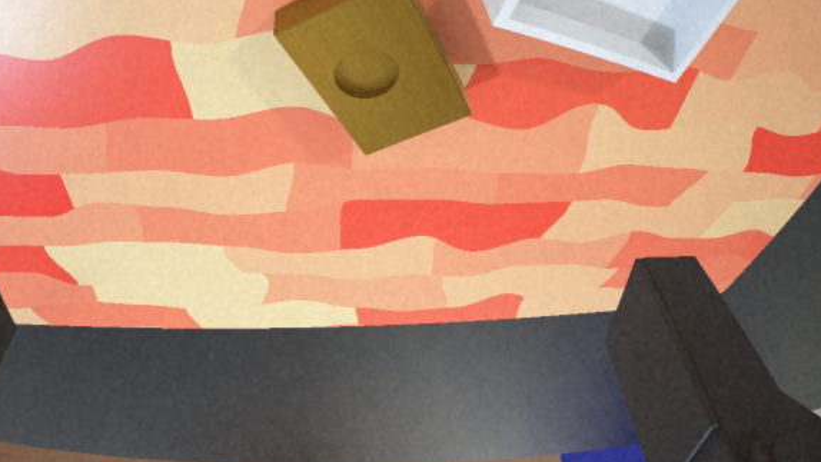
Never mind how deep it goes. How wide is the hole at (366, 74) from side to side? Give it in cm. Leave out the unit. 2.2
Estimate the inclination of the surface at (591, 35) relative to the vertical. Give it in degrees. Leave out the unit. 0
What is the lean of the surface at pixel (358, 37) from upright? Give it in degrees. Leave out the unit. 90
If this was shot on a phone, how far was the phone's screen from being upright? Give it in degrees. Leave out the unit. 35
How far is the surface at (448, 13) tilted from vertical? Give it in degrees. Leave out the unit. 90
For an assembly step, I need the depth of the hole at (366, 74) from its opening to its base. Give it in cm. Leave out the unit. 0.3
